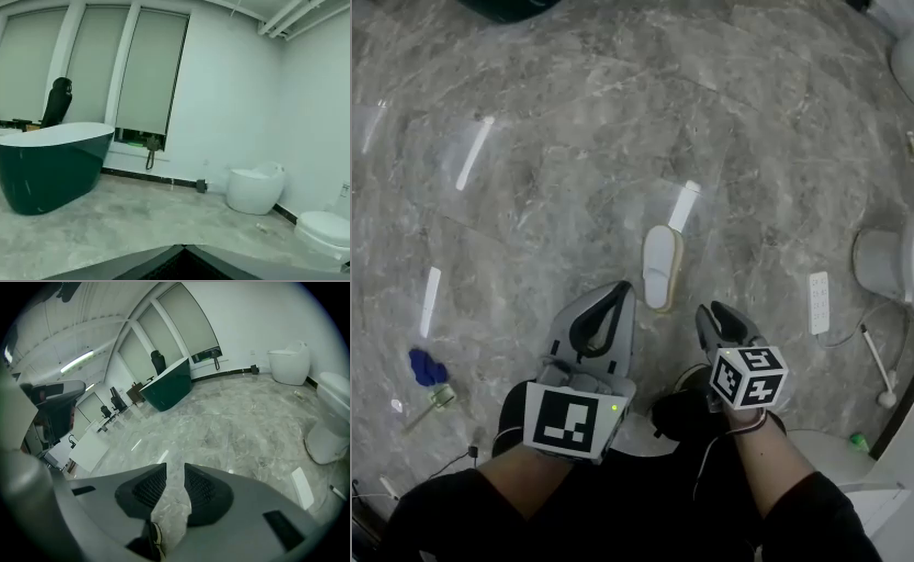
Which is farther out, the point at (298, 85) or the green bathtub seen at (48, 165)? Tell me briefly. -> The point at (298, 85).
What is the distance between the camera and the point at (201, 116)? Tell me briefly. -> Roughly 2.15 meters from the viewpoint.
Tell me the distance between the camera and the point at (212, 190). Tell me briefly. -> The point at (212, 190) sits about 2.12 meters away.
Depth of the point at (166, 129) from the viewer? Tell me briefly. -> It's about 2.28 meters away.
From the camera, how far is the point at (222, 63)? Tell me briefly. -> 2.13 meters from the camera.
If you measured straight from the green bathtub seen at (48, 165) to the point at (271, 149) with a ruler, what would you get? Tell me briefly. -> That's roughly 2.54 meters.
